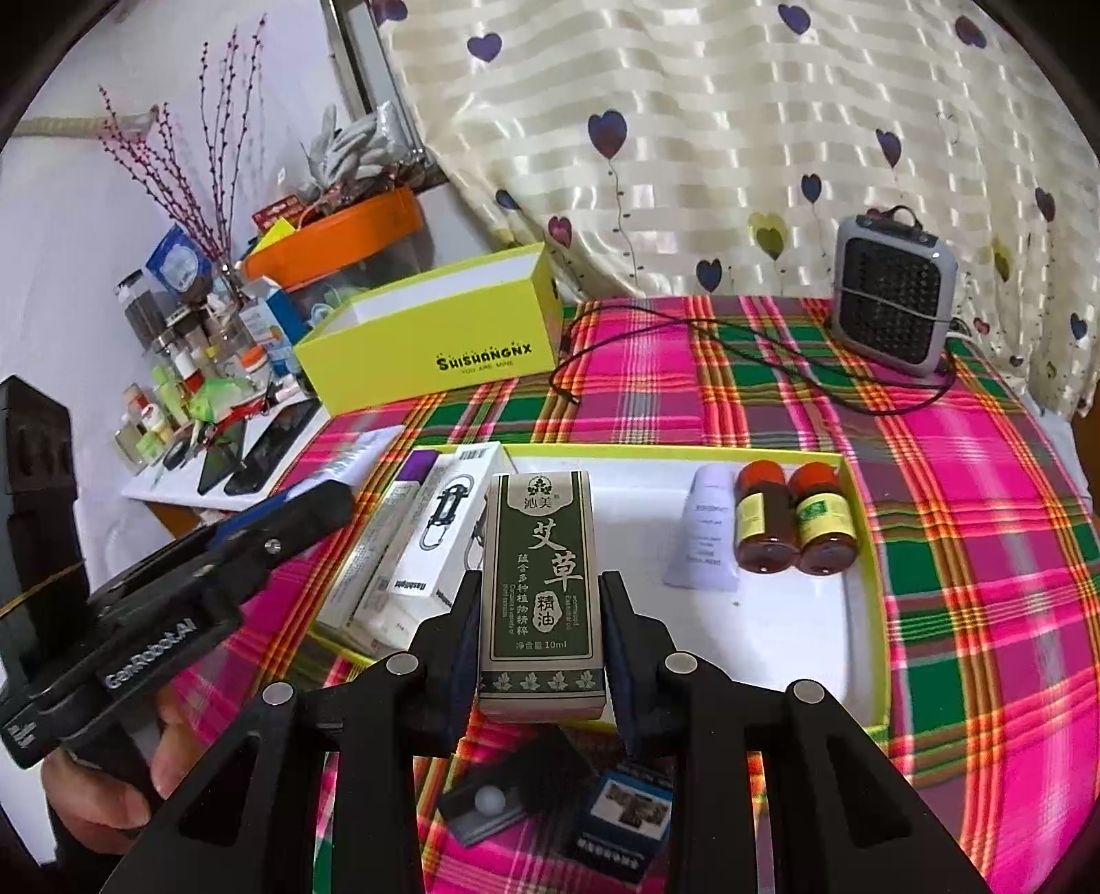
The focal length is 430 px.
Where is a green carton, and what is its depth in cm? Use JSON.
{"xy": [542, 585], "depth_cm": 10.7}
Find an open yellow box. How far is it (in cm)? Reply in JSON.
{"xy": [440, 330], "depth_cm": 36.9}
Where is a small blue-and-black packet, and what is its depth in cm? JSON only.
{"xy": [624, 818], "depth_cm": 11.9}
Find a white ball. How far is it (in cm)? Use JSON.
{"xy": [480, 801], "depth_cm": 13.2}
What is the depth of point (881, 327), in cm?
27.1
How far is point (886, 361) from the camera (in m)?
0.28
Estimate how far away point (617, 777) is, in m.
0.13
